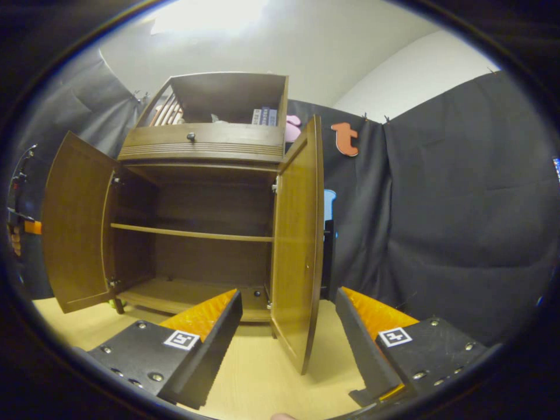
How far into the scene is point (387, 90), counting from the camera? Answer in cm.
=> 124.9
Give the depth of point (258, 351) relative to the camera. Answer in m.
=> 0.419
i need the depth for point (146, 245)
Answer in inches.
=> 27.3
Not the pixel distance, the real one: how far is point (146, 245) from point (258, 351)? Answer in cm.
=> 69.1
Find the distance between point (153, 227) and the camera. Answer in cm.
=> 71.8
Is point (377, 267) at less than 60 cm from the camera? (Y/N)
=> N
